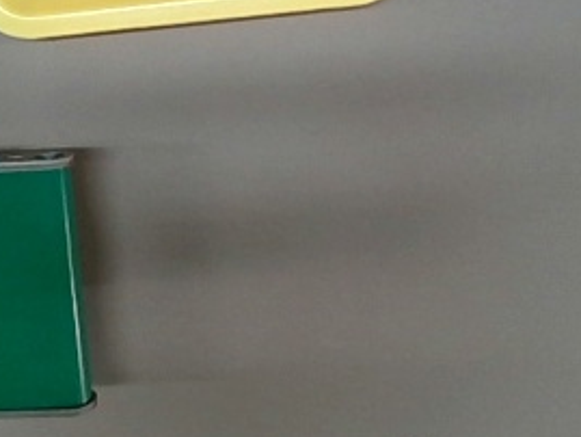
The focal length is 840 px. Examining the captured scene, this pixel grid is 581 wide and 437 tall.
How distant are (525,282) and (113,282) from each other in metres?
0.274

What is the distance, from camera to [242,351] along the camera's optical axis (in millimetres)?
577

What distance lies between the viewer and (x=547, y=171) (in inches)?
21.67

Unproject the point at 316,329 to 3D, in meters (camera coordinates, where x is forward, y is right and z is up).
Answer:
(0.575, 0.016, -0.074)

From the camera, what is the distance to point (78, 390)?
50.9 cm

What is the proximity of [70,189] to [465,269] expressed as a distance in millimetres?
263

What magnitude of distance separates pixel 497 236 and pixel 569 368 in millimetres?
109

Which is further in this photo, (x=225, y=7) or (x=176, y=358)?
(x=176, y=358)

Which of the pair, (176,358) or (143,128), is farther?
(176,358)

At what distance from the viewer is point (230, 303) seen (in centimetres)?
56.6

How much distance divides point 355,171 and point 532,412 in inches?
8.40

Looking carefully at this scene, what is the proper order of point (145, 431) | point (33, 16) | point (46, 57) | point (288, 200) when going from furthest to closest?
point (145, 431)
point (288, 200)
point (46, 57)
point (33, 16)

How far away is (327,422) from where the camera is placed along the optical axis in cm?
59.7

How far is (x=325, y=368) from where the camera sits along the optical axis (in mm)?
584

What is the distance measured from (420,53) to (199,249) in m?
0.189

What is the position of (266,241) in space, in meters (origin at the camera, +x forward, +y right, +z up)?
(0.553, -0.016, -0.014)

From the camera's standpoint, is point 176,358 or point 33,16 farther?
point 176,358

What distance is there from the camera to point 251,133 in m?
0.531

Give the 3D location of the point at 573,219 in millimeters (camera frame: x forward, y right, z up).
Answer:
(561, 182, 0)

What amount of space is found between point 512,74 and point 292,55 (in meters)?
0.138

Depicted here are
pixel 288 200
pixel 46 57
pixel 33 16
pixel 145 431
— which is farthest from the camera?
pixel 145 431

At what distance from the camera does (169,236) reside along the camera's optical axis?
549mm

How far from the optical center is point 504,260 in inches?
22.33
